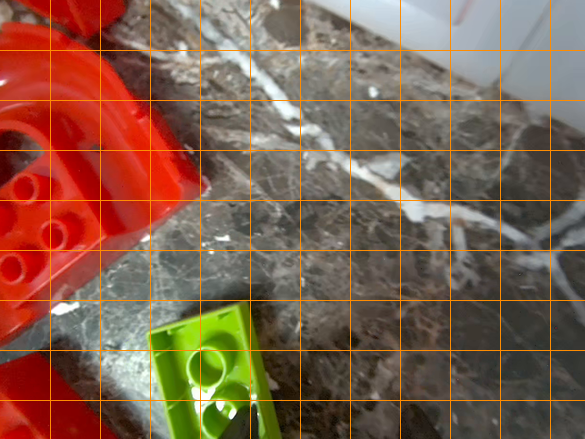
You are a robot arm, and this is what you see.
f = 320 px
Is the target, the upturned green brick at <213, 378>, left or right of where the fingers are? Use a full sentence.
The side of the gripper that the upturned green brick at <213, 378> is on is the left.
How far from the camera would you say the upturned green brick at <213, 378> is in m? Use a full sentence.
In camera coordinates, the upturned green brick at <213, 378> has a depth of 0.110 meters.
